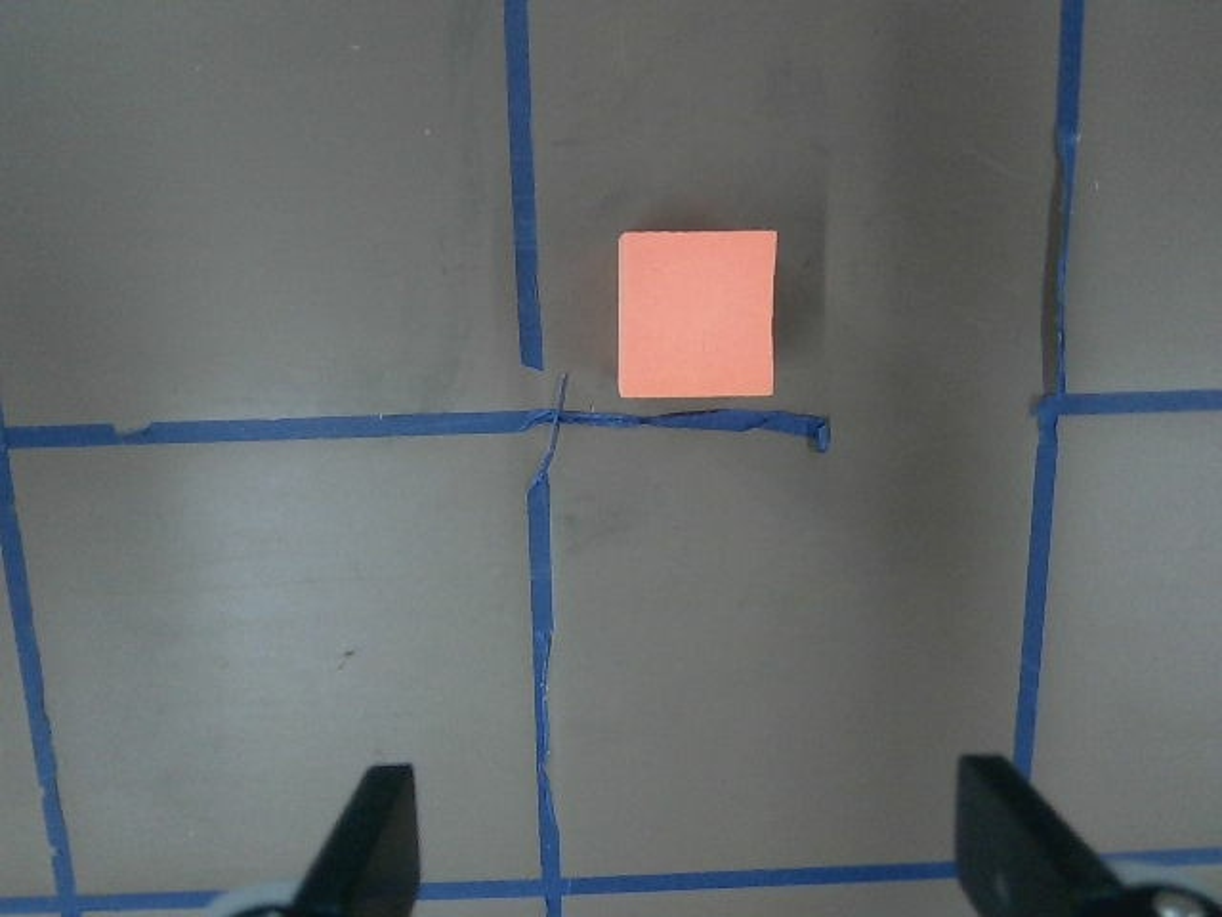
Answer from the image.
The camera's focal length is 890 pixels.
gripper opening for the orange block at (694,287) = 2.3 inches
the orange block at (694,287) range from camera = 13.1 inches
